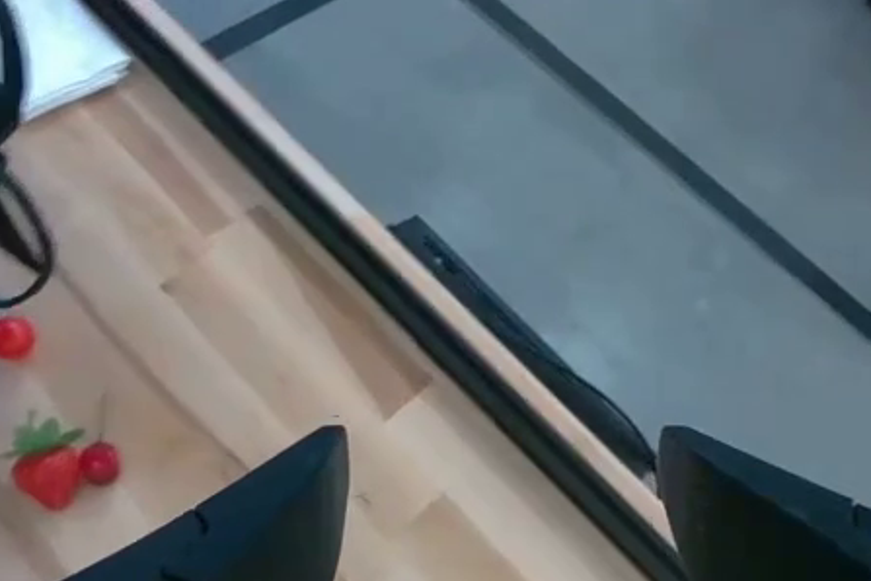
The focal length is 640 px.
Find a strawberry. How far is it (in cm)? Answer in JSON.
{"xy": [45, 466], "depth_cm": 32.5}
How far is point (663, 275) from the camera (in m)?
1.49
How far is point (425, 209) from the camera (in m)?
1.45
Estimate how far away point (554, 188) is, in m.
1.53
